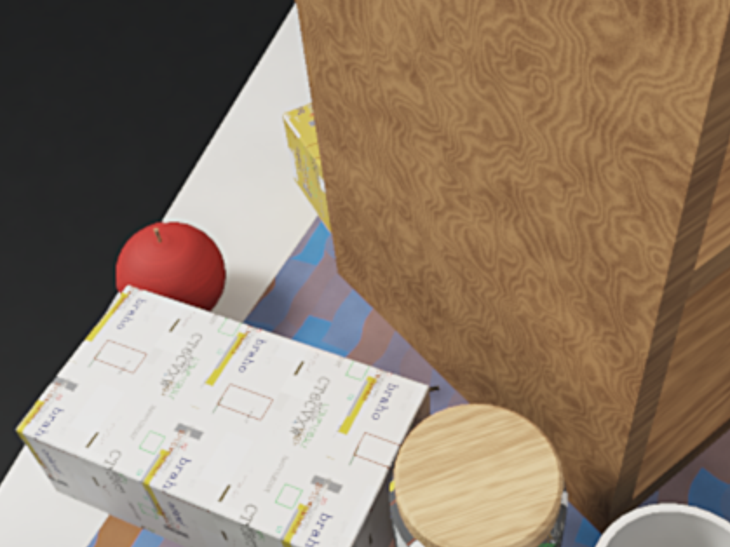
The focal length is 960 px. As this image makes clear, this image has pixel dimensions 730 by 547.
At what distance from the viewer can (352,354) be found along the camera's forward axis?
576 mm

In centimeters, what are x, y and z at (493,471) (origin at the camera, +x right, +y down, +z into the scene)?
(5.5, 8.5, 41.4)

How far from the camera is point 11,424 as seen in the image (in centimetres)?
155.4

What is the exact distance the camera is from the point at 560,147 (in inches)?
13.66

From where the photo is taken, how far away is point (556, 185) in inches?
14.23

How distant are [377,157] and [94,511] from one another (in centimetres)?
24.4

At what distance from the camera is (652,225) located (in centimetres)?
32.6

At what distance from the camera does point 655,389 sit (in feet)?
1.317

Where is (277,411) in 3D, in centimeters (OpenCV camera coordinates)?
(-4.3, 6.8, 47.7)

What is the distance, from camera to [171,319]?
52.0cm

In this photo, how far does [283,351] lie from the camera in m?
0.500

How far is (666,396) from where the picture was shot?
0.521 m

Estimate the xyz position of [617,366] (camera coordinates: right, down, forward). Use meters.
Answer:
(0.103, 0.038, 0.393)

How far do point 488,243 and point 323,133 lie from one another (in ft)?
0.442
